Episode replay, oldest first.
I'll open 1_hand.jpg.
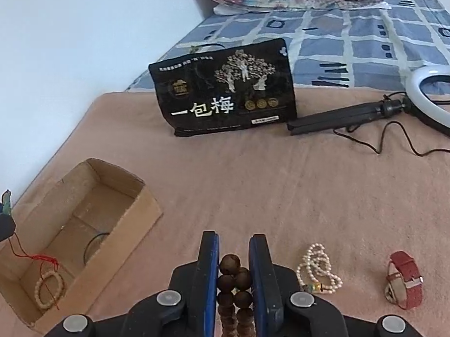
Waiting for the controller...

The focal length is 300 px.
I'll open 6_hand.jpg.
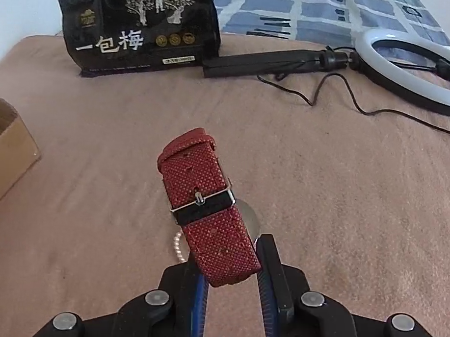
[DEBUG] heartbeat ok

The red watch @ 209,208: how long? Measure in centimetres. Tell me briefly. Approximately 5.1 centimeters.
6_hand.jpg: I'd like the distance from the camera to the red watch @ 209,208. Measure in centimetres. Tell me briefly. About 8.9 centimeters from the camera.
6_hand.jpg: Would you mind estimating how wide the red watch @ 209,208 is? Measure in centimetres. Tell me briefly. Just about 1.9 centimeters.
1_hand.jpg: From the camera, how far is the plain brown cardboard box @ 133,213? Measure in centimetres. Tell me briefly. It's about 37.4 centimeters away.
